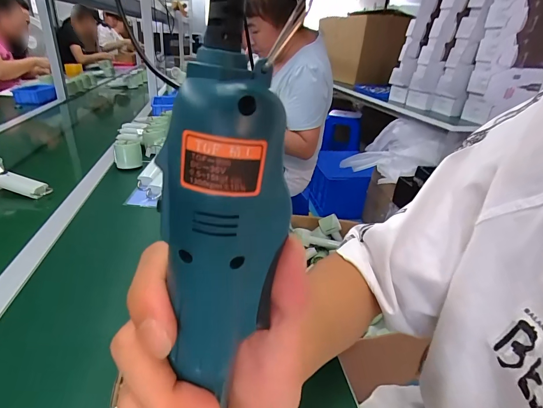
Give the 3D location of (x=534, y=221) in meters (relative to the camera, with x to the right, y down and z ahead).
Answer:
(0.180, 0.012, 0.245)

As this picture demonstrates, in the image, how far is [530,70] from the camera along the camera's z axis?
1.241 meters

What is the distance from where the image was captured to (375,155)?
70.19 inches

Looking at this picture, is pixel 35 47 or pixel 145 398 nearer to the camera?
pixel 145 398

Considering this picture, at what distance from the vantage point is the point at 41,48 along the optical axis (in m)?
2.076

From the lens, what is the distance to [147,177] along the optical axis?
2.261 ft

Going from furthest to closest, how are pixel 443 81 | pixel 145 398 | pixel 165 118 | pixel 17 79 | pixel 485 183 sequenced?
1. pixel 17 79
2. pixel 443 81
3. pixel 165 118
4. pixel 485 183
5. pixel 145 398

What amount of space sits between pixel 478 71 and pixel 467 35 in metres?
0.189

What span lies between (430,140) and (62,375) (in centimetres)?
158.7

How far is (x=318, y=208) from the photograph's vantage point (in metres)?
2.180

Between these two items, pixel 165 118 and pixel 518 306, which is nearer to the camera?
pixel 518 306

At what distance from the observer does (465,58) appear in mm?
1375

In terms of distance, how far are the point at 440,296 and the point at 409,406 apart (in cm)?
18.4

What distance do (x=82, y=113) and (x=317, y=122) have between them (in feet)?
6.568

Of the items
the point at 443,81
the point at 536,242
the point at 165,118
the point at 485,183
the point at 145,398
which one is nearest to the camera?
the point at 145,398

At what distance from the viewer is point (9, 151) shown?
1901mm

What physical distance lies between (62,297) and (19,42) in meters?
2.453

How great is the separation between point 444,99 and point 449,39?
0.820 feet

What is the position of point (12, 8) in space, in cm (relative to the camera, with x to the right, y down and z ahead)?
(-148.3, -111.7, 170.8)

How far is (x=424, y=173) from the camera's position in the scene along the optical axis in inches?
55.16

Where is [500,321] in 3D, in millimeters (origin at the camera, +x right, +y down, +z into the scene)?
(177, 91, 274)

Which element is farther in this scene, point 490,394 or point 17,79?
point 17,79

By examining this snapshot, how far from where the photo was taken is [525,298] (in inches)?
10.14
